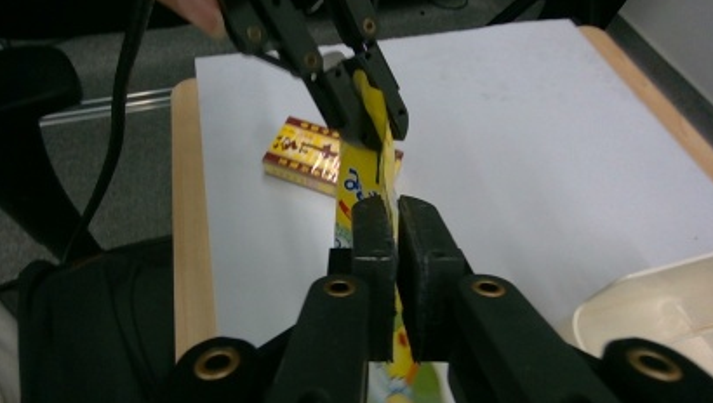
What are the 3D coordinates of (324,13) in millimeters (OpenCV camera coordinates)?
(-130, -767, 1532)

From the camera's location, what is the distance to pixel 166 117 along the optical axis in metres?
1.220

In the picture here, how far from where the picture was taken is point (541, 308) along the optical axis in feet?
1.010

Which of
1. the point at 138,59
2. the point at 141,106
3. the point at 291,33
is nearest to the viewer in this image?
the point at 291,33

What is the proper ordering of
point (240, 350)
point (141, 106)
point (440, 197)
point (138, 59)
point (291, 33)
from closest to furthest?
point (240, 350)
point (291, 33)
point (440, 197)
point (141, 106)
point (138, 59)

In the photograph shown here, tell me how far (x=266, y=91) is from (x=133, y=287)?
10.08 inches

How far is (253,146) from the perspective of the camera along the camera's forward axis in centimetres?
38.3

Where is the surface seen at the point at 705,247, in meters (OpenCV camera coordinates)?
(0.319, 0.042, 0.343)

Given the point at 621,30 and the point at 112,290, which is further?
the point at 621,30

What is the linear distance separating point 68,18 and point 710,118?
2.170 meters

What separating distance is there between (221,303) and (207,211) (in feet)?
0.294

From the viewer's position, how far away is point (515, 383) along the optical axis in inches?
1.92

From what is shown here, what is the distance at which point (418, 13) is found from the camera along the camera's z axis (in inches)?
60.90

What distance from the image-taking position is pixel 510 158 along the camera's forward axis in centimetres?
38.9

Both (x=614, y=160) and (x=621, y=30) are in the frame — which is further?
(x=621, y=30)

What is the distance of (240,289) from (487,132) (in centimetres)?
29.4

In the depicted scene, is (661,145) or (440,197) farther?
(661,145)

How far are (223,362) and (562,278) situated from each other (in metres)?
0.333

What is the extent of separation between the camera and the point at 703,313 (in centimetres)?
29.2

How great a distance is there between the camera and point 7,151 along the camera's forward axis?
1.179 ft

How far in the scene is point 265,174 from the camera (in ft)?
1.200

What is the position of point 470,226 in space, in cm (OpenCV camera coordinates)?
(10.4, 2.3, 34.5)

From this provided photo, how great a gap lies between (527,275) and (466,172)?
113 mm
